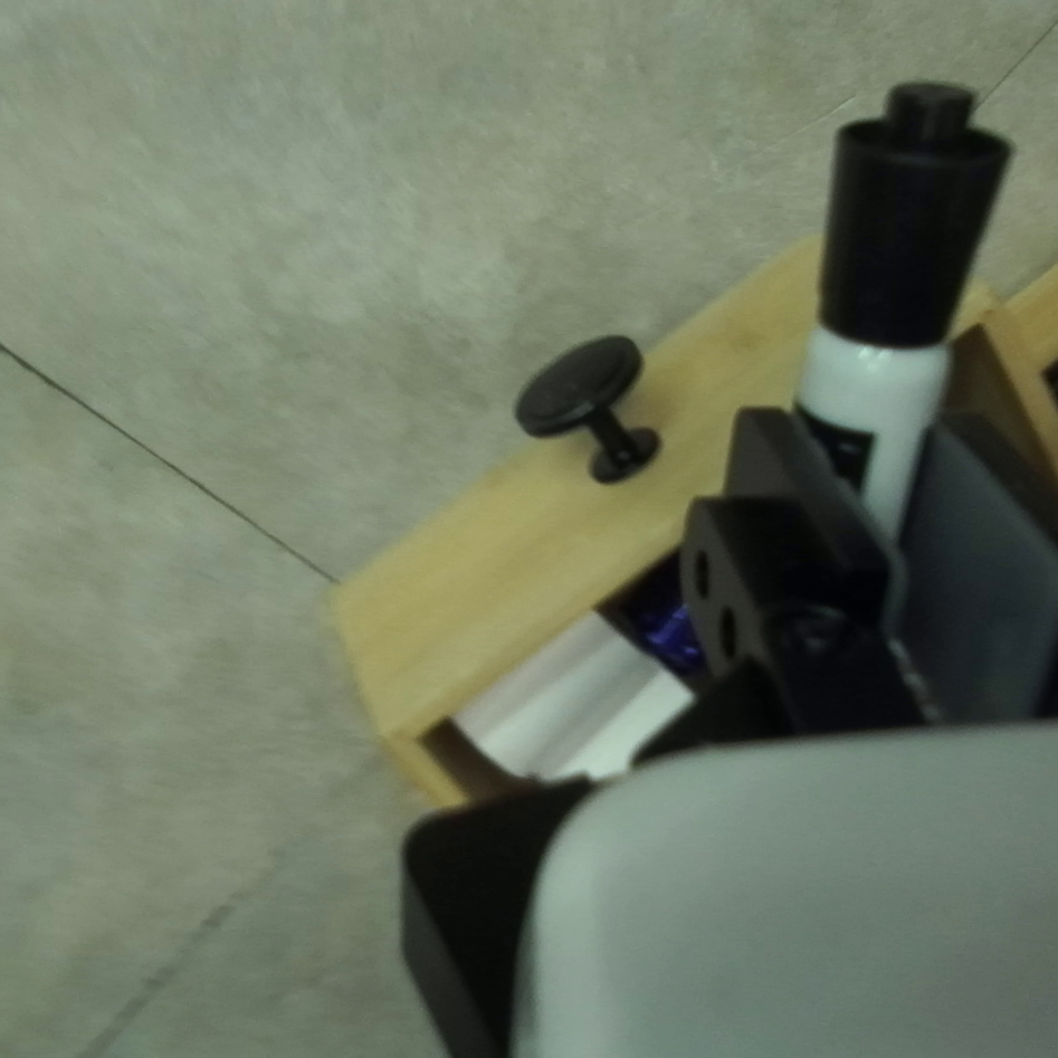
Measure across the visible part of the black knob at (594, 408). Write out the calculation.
Real span ≈ 3.0 cm
Edges: (560, 358), (635, 470)
Span in pixels = √((635 - 560)² + (470 - 358)²) = 135 px
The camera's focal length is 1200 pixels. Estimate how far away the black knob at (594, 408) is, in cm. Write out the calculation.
Depth = focal length · real span / span in pixels = 1200 · 3.0 / 135 = 26.7 cm
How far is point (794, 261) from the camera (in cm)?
29.5
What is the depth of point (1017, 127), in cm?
39.8
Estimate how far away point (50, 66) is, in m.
0.326
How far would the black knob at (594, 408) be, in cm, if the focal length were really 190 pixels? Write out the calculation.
Depth = focal length · real span / span in pixels = 190 · 3.0 / 135 = 4.2 cm
